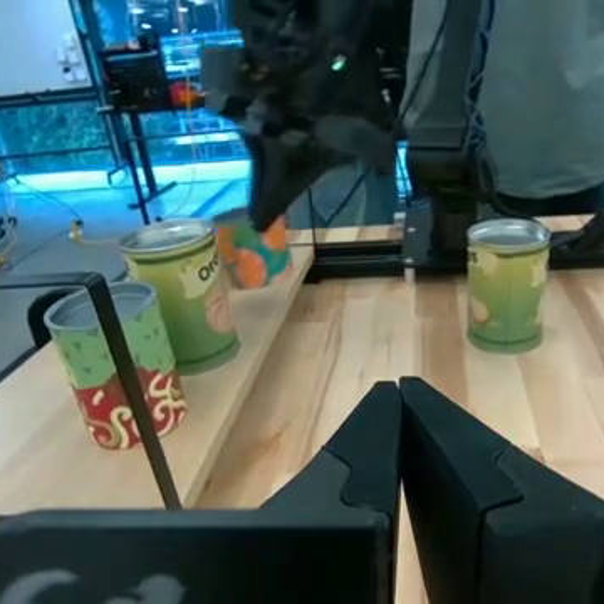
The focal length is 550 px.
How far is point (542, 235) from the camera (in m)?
0.45
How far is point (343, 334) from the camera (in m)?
0.53
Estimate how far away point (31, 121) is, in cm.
374.6
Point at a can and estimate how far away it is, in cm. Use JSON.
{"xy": [509, 242], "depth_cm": 44.6}
